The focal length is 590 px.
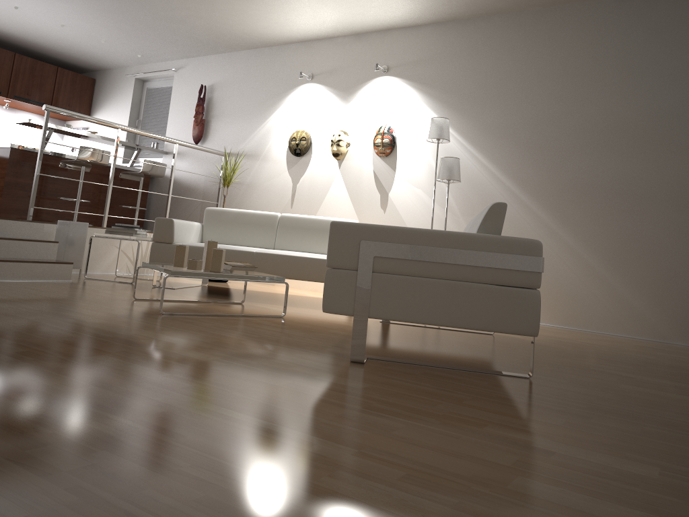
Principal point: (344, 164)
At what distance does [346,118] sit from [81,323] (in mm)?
3994

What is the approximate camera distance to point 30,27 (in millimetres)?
7282

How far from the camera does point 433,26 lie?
5958 millimetres

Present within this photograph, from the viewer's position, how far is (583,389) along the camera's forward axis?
2.35 meters

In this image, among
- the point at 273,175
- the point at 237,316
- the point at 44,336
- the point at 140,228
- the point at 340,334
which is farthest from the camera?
the point at 273,175

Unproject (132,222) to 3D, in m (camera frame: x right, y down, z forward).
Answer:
(-2.73, 0.75, 7.59)

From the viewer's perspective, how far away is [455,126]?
564 cm

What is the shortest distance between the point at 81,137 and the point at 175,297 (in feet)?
11.9

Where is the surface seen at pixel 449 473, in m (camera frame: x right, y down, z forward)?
(0.23, 0.67, 1.28)

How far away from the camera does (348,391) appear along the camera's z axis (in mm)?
1937

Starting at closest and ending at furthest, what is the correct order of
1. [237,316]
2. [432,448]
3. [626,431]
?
[432,448] → [626,431] → [237,316]

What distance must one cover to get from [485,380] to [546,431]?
664 mm

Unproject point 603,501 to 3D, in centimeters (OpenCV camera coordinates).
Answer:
(53, 69, 121)

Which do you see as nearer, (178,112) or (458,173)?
(458,173)

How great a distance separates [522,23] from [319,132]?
7.84 feet

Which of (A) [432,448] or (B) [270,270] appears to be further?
(B) [270,270]

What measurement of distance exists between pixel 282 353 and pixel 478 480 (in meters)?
1.37

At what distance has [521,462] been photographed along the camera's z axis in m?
1.40

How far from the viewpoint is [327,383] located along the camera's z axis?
79.7 inches

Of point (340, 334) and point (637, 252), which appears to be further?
point (637, 252)

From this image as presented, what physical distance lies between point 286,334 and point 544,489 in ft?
6.32

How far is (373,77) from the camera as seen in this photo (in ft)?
20.5

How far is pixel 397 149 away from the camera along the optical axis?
5.94 metres
